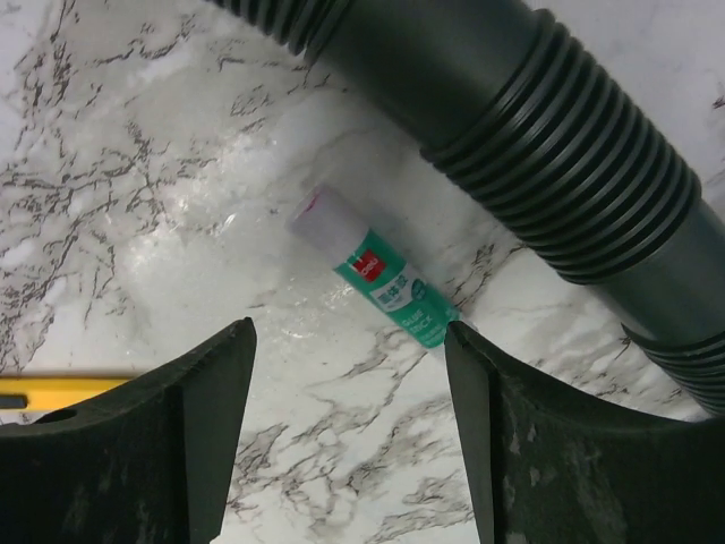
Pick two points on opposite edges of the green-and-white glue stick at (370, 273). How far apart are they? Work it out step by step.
Real span: about 1.9 cm
Edges: (355, 289), (393, 250)
Span in pixels = sqrt((393 - 355)^2 + (289 - 250)^2) = 54 px
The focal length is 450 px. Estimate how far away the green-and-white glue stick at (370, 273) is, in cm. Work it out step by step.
Depth = focal length * real span / span in pixels = 450 * 1.9 / 54 = 15.8 cm
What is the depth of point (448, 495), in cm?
23.0
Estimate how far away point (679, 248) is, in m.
0.12
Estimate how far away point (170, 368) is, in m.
0.10
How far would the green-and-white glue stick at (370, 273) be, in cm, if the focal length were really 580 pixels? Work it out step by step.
Depth = focal length * real span / span in pixels = 580 * 1.9 / 54 = 20.4 cm
